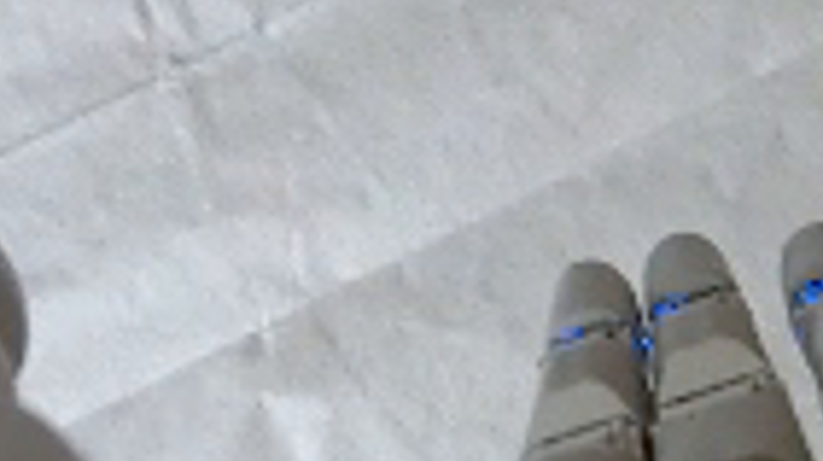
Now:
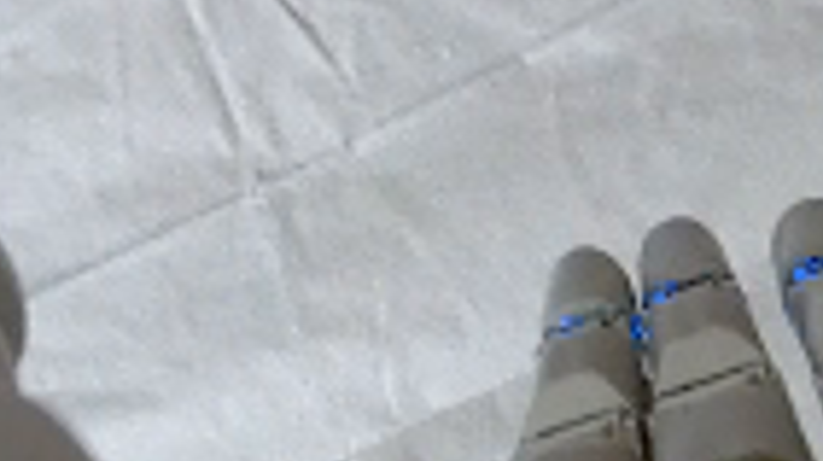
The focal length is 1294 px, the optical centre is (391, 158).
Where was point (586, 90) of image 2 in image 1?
out of view
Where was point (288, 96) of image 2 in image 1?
out of view
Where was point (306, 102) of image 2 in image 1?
out of view
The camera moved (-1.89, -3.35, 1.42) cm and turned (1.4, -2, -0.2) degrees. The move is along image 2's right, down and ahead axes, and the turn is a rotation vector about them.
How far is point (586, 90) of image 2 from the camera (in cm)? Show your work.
Same point in image 1: out of view, so can't triangulate
Depth ≈ 52.6 cm
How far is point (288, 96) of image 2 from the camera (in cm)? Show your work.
Same point in image 1: out of view, so can't triangulate
Depth ≈ 56.2 cm
